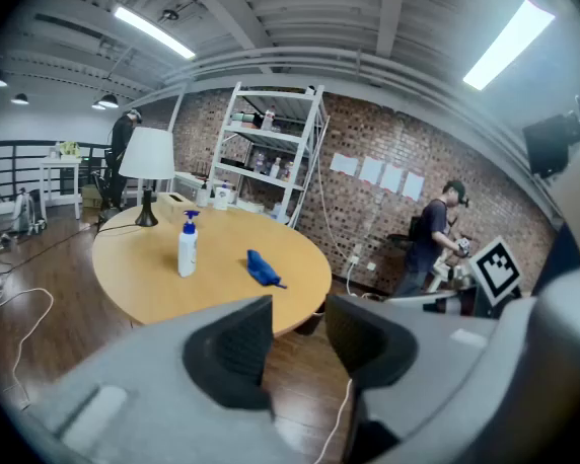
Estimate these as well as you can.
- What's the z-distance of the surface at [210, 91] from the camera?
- 1.90 m.
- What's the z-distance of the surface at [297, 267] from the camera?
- 0.57 m.
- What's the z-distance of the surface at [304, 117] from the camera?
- 1.48 m.
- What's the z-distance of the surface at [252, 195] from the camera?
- 2.02 m.
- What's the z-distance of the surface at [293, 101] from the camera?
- 1.17 m.
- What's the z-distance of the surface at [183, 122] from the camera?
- 2.16 m.
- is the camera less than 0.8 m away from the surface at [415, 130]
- No.
